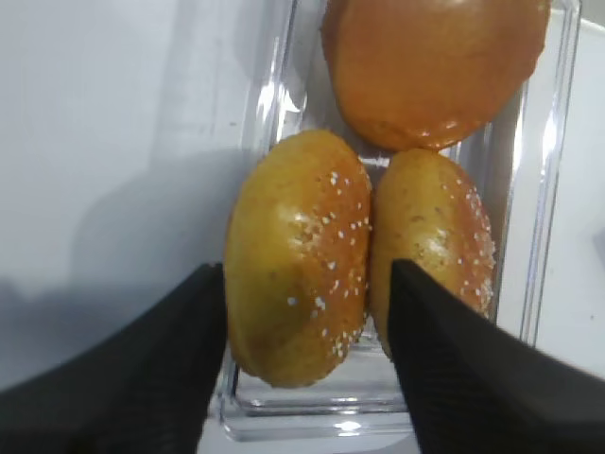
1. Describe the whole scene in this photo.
Three golden-brown, bun-like items sit in a clear plastic container on a pale surface. Two of them are dotted with small pale specks, while the one at the top looks smooth and shiny. Two dark, blurry gripper fingers reach in from the bottom of the view.
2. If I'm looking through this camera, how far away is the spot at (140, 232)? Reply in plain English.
Close to 7.7 inches.
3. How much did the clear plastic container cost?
The photo doesn't show its price, so I can't tell.
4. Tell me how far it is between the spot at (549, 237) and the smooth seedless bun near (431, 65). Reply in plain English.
Around 5.7 inches.
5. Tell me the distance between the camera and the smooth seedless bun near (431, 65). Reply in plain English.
Around 7.5 inches.
